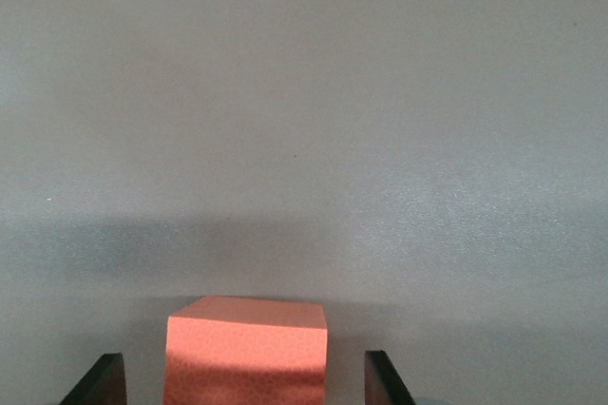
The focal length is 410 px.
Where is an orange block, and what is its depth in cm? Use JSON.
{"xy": [245, 367], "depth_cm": 14.7}
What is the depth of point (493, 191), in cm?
20.6
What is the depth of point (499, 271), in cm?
20.3
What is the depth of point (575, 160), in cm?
20.4
